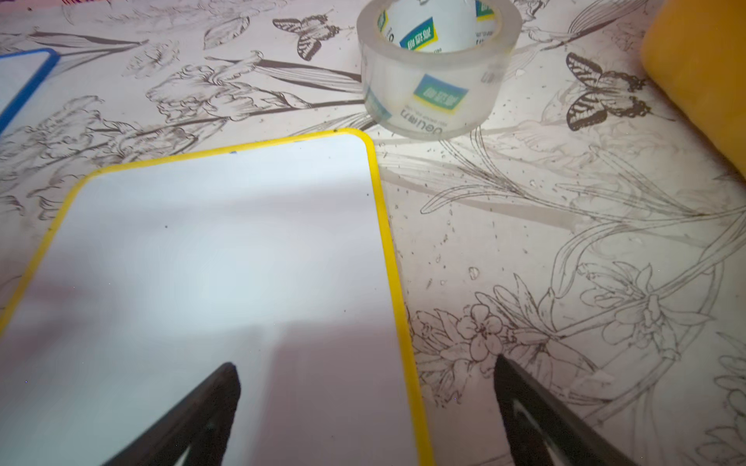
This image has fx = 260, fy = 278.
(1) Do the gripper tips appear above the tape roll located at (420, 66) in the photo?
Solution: no
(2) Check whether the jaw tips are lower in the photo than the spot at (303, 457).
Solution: no
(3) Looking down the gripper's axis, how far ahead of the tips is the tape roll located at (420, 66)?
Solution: 11.1cm
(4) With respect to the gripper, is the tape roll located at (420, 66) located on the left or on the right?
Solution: right
